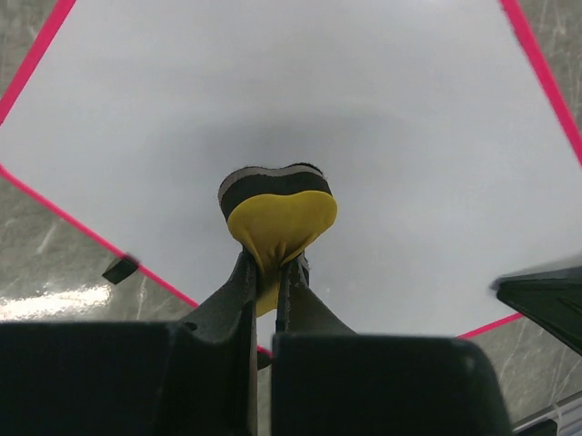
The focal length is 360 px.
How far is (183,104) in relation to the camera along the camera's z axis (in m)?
0.193

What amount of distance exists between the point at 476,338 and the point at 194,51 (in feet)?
1.593

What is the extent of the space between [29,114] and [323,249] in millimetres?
196

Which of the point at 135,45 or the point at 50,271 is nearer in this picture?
the point at 135,45

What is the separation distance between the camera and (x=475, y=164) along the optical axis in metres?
0.200

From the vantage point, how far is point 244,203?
0.366ft

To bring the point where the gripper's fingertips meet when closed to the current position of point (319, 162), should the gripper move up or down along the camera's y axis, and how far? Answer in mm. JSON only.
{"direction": "up", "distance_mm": 52}

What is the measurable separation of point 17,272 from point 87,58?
17.5 cm

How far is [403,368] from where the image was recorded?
30 mm

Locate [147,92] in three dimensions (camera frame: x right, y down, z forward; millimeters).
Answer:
(-76, -69, 190)

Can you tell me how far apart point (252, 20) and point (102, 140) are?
11.3 cm

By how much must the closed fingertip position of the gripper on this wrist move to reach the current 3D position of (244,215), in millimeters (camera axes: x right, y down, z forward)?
(-9, -19, -35)

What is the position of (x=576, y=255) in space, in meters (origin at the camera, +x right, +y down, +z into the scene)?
(0.189, 0.023, 0.232)

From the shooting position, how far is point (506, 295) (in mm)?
244

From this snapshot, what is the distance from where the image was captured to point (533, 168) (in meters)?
0.198

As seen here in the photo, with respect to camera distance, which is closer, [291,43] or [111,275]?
[291,43]

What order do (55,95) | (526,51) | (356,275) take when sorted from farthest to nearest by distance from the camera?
(356,275), (55,95), (526,51)

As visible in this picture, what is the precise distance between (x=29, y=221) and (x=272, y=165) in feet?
0.622

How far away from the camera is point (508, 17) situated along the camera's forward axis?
0.157 meters

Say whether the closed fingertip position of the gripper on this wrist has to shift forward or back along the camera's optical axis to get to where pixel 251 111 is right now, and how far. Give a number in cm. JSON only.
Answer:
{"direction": "forward", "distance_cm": 4.3}

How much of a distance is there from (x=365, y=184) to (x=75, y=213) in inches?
7.71

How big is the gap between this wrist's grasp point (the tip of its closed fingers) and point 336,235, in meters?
0.097

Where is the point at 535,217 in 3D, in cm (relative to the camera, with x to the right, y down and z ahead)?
(15.2, -0.2, 21.8)

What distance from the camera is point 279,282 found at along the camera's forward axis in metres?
0.107

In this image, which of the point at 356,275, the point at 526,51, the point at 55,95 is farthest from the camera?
the point at 356,275

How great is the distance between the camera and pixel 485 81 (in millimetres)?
173
